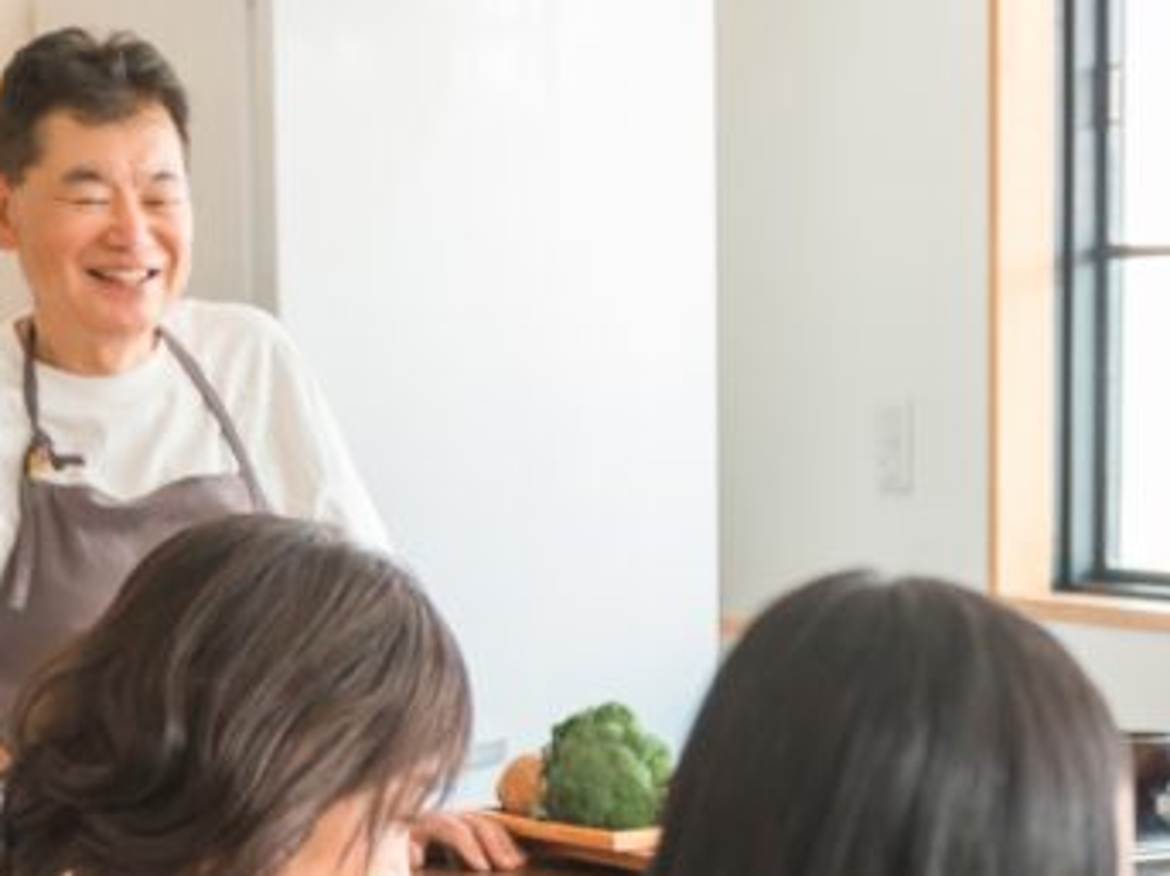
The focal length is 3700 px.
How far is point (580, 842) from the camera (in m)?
3.619
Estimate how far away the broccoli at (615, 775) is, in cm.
365.6
